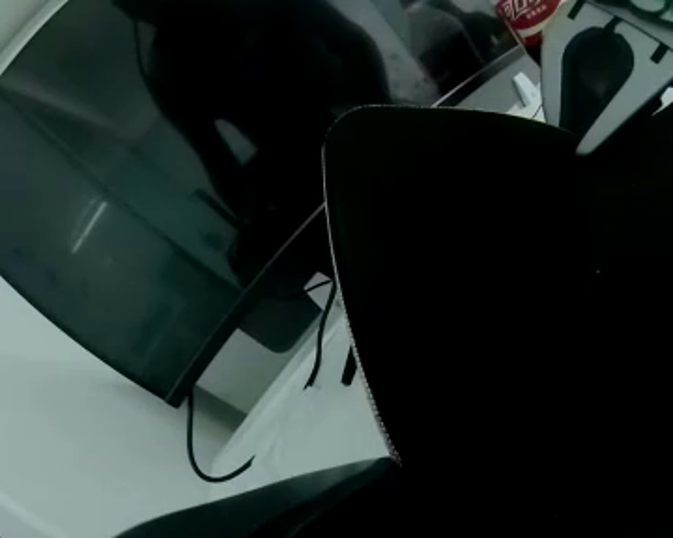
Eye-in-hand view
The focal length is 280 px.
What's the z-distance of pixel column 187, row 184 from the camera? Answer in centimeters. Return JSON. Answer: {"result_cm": 25.5}
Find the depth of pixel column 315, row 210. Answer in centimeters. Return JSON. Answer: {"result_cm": 29.1}
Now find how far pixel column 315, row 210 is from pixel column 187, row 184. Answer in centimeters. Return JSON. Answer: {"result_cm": 12.0}
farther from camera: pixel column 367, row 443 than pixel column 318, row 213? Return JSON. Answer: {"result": false}
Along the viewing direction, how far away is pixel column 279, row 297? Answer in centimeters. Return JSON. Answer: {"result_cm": 38.3}
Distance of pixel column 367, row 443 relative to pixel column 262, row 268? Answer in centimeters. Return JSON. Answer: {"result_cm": 18.9}
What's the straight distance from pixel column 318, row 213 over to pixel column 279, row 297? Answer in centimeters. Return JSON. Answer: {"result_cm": 14.1}
